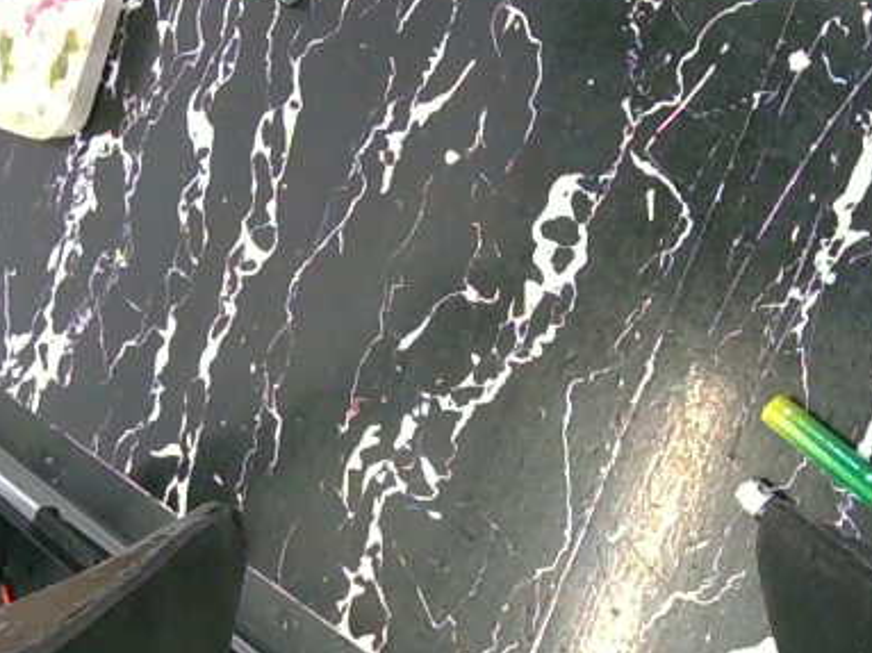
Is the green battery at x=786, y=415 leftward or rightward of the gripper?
right

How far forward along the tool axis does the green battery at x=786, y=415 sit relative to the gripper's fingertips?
~9.2 centimetres

